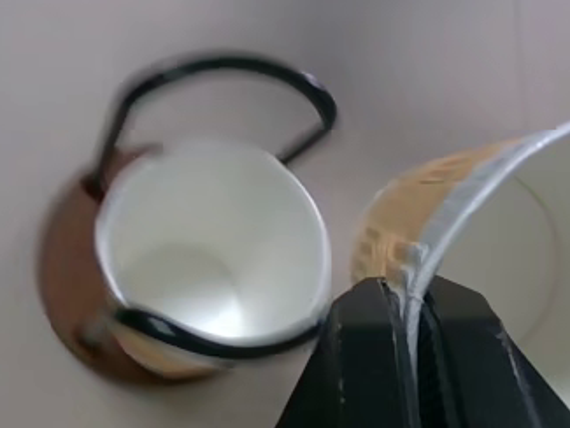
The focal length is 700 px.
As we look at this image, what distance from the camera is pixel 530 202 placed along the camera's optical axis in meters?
0.14

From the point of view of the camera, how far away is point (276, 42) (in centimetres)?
35.7

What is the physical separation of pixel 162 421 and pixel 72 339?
5.1 cm

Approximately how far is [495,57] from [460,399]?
0.39 meters

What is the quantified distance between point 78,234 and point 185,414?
8.9cm

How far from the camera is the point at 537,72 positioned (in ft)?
1.40

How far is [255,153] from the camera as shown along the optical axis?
0.25 meters

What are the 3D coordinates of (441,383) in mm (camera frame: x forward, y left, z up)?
(69, -16, -17)

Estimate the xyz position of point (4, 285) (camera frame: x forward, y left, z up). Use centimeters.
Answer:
(28.2, 11.2, -2.9)

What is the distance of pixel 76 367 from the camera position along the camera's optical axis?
0.29 metres

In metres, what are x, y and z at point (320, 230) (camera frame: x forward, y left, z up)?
(0.262, -0.014, -0.006)

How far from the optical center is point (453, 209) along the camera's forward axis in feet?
0.28

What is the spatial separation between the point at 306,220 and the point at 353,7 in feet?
0.56

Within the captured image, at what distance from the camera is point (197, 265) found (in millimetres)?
290

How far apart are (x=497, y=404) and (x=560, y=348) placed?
0.295 feet

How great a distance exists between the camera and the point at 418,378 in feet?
0.25

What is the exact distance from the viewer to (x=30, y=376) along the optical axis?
0.28m
